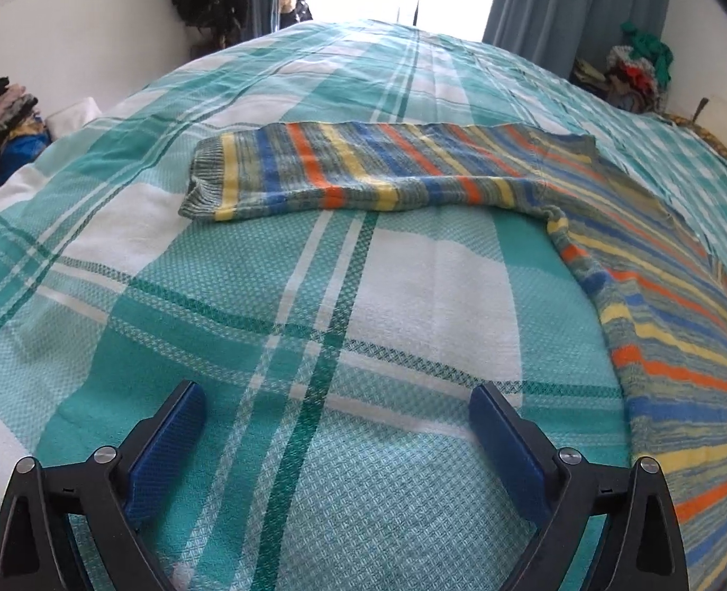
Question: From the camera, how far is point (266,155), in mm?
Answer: 199 mm.

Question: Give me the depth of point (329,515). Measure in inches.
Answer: 3.0 in.

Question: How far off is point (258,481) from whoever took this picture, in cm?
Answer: 8.1 cm.

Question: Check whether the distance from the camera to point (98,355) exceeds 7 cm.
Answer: Yes.

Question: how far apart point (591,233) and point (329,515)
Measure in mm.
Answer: 243 mm.

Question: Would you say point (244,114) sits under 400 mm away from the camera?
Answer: Yes.

